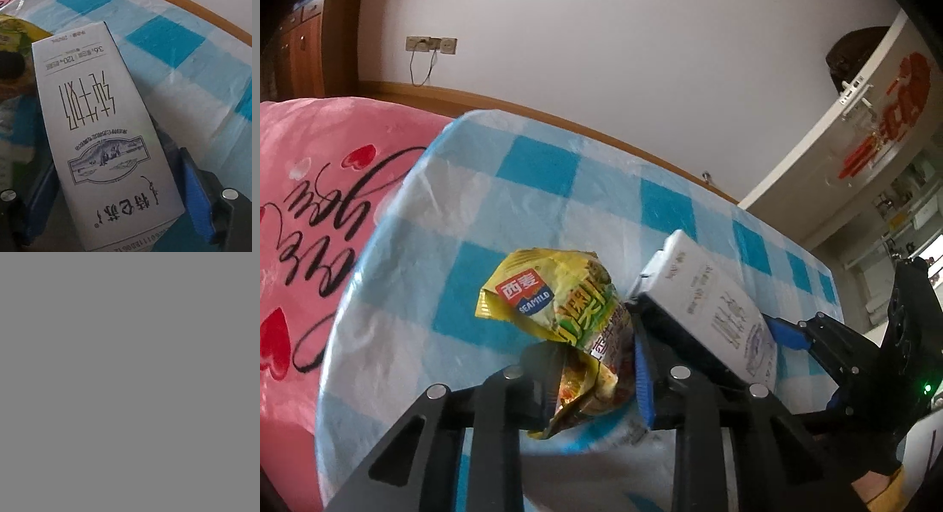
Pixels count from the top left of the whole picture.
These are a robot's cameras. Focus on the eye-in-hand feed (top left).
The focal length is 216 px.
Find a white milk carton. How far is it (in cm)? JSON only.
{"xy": [100, 132], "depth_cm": 10.4}
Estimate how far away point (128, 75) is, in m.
0.12
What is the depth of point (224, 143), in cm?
13.2
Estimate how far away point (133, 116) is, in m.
0.11
